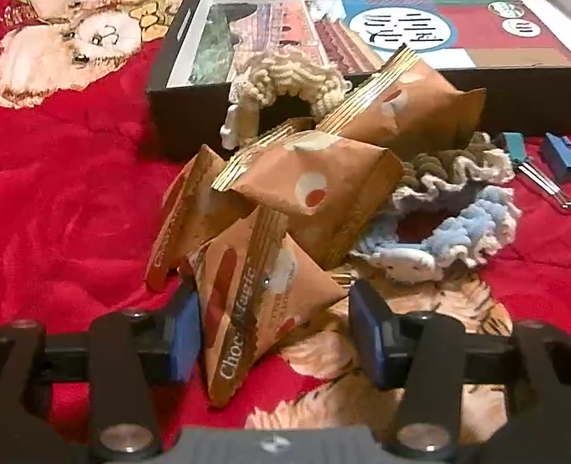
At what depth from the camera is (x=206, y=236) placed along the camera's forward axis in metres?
0.185

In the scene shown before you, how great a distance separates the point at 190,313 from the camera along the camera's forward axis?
12.4 cm

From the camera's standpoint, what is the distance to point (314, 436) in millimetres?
66

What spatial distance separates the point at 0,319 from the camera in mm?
174

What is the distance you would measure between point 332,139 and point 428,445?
0.450 feet

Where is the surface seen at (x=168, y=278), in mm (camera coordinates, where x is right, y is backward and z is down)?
(-45, -192, 18)

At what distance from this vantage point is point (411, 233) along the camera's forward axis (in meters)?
0.192

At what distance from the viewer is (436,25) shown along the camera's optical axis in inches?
13.34

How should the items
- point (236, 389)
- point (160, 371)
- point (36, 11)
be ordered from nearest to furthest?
point (160, 371), point (236, 389), point (36, 11)

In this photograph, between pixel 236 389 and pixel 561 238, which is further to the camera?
pixel 561 238

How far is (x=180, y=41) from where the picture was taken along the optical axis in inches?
11.69

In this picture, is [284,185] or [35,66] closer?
[284,185]

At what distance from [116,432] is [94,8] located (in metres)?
0.454

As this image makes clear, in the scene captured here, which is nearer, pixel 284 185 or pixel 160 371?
pixel 160 371

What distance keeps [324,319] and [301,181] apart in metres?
0.050

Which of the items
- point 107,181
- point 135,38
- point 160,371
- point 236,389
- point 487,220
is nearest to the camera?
point 160,371

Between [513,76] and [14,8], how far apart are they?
459 mm

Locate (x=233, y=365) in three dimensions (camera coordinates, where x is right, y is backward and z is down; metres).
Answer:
(-0.014, -0.139, 0.037)

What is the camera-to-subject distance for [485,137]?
196 millimetres

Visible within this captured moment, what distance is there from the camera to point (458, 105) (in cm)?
18.5

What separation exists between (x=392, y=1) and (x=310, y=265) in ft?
0.991

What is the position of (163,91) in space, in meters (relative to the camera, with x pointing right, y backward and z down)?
(-0.057, -0.227, -0.065)

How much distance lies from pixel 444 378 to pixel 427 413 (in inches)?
0.44
